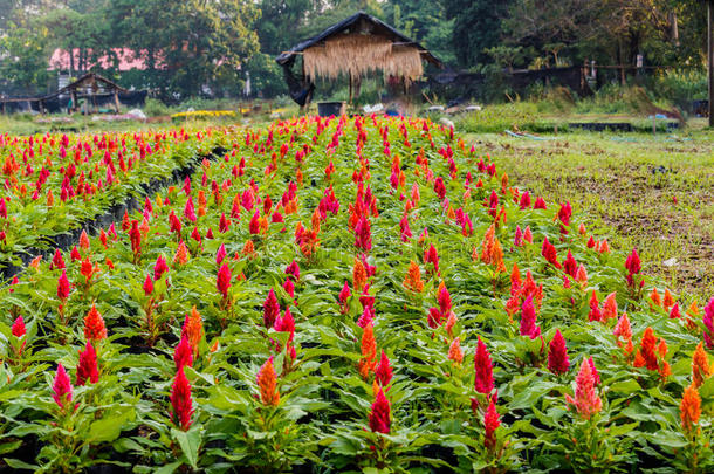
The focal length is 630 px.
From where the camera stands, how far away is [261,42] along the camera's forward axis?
163ft

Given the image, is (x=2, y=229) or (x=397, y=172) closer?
(x=2, y=229)

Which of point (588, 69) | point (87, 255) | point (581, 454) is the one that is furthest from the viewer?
point (588, 69)

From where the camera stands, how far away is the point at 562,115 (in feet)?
72.7

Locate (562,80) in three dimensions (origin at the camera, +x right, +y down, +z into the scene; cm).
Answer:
(964, -736, 2936)

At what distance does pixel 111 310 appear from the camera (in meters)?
2.86

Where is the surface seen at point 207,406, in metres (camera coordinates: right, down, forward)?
(-0.45, 0.52, 1.90)

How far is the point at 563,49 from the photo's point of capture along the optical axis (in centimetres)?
3106

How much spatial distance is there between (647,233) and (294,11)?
44.9m

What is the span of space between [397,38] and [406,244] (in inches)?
712

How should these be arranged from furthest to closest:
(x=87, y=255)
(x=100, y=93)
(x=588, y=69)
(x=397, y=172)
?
1. (x=100, y=93)
2. (x=588, y=69)
3. (x=397, y=172)
4. (x=87, y=255)

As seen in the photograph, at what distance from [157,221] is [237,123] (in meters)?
20.6

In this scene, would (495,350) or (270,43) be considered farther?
(270,43)

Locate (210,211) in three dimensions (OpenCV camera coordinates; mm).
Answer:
(-1152, -202, 4906)

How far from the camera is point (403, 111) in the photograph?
22.5m

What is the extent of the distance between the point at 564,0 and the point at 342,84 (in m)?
14.3

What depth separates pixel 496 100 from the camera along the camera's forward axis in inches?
1152

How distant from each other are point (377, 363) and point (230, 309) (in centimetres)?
85

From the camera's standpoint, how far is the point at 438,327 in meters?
2.48

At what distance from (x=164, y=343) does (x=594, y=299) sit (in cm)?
185

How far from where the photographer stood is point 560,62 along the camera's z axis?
1389 inches

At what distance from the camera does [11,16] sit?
67.0 metres

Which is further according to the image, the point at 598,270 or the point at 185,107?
the point at 185,107
